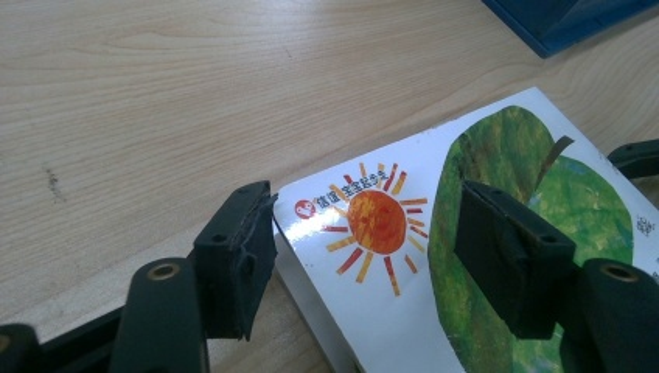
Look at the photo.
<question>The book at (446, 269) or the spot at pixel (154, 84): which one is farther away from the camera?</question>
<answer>The spot at pixel (154, 84), by depth.</answer>
